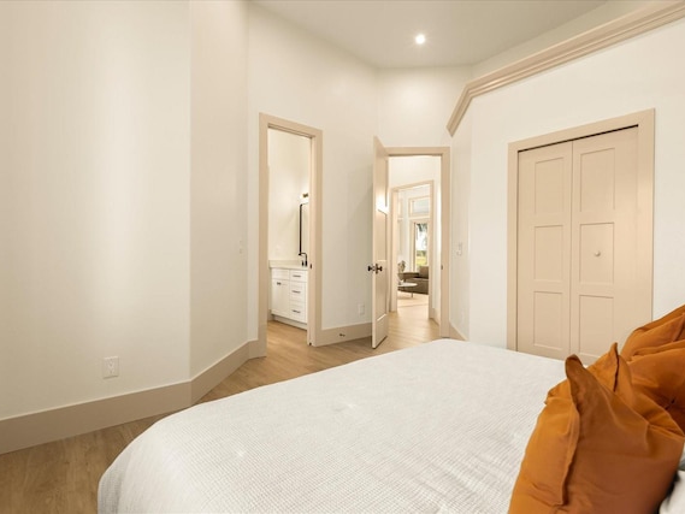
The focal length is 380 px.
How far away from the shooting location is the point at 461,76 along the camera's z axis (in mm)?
4701

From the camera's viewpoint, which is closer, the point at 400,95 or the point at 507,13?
the point at 507,13

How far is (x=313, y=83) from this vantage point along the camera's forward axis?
4.10m

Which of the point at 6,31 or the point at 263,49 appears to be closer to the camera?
the point at 6,31

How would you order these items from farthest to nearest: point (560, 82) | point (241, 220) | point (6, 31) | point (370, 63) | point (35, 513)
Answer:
point (370, 63) → point (241, 220) → point (560, 82) → point (6, 31) → point (35, 513)

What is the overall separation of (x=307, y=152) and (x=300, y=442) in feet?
18.5

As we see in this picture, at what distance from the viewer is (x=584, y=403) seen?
1.68 ft

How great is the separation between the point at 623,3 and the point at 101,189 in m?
4.58

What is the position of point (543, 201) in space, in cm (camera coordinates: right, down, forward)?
(161, -44, 298)

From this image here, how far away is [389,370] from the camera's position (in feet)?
4.81

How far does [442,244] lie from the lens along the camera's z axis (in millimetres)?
4648

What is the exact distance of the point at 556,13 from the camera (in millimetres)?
3710

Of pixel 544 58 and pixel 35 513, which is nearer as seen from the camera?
pixel 35 513

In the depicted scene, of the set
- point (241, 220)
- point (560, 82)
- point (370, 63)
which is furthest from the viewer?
point (370, 63)

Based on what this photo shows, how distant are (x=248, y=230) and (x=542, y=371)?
2.81 m

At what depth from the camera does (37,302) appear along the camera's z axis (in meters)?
2.11

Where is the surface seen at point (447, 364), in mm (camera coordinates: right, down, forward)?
(431, 439, 1539)

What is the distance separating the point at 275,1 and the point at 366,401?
3.83m

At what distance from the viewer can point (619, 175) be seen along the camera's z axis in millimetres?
2549

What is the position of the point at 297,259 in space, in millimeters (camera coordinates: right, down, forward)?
(-714, 40, 6161)

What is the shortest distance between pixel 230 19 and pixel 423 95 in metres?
2.48

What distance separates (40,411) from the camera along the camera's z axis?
6.88ft

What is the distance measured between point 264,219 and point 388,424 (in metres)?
2.95
